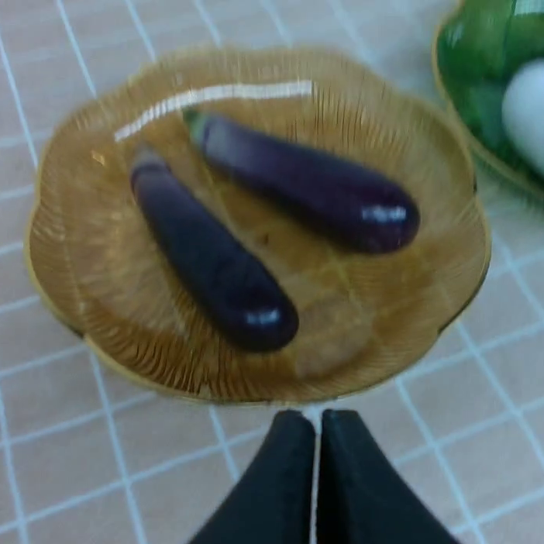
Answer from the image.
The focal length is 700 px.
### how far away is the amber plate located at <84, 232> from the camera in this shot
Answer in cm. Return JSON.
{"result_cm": 38}

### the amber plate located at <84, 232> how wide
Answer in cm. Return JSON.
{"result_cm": 24}

